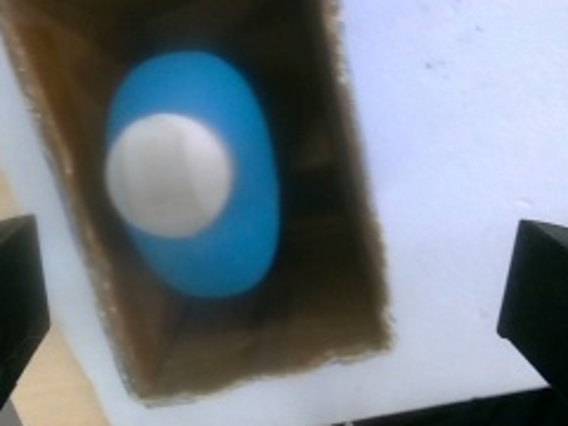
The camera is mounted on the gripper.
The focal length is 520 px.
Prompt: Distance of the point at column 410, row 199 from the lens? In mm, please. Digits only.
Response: 329

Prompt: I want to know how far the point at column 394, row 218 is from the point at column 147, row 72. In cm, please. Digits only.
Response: 21.7

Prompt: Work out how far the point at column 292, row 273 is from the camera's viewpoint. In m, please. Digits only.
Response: 0.263

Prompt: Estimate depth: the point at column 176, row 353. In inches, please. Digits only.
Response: 8.3

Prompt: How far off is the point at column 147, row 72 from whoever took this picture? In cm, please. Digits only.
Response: 14.9

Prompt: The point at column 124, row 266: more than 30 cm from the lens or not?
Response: no

